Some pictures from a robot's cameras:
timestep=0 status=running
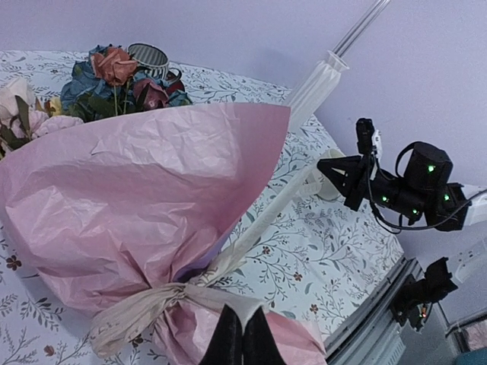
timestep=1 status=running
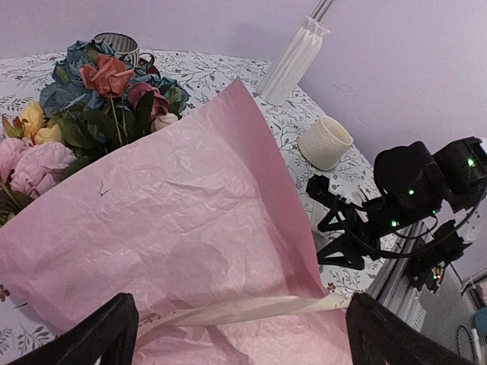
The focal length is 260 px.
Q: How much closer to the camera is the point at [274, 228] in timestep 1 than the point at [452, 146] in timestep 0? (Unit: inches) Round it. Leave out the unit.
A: 15
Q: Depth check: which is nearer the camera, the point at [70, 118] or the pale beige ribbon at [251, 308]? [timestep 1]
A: pale beige ribbon at [251, 308]
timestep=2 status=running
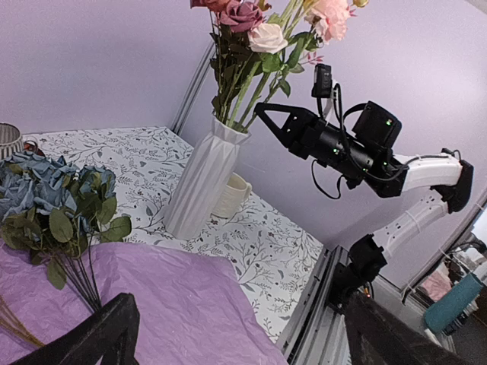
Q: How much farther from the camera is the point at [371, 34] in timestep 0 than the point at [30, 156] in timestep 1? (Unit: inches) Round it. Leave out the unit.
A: 22
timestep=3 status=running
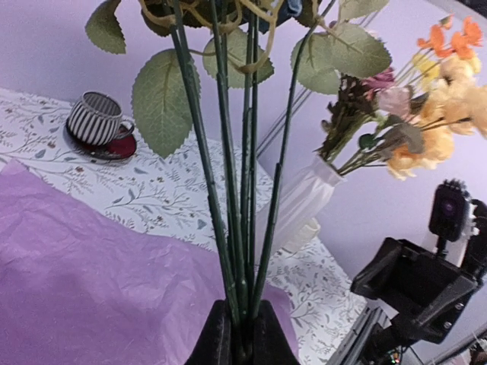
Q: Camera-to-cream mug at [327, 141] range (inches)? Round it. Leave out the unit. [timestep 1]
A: 20
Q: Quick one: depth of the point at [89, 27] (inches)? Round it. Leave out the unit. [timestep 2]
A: 18
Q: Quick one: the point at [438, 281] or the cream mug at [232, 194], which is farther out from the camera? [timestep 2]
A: point at [438, 281]
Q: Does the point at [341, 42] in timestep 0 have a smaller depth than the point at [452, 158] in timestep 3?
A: No
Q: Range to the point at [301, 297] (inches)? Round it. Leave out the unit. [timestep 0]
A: 15
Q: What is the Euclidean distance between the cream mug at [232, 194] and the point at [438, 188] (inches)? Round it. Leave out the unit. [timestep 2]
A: 19
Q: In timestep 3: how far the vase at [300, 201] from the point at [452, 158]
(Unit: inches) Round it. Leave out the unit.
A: 22
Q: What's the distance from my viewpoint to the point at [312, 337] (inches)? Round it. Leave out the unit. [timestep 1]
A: 8
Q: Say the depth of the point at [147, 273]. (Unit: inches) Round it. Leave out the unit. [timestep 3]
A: 13
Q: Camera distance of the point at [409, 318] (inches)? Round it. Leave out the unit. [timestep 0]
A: 19
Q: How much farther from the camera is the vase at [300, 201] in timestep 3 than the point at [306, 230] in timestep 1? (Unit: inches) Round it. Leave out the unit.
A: 9
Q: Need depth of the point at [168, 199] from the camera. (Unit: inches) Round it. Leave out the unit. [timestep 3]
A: 19
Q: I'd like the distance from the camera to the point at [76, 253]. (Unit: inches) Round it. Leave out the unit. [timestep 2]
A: 12
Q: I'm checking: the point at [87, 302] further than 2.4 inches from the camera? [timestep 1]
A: Yes
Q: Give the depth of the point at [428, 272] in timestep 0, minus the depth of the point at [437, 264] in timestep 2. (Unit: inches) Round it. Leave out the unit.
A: -5
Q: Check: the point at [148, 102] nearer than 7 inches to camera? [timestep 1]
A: No
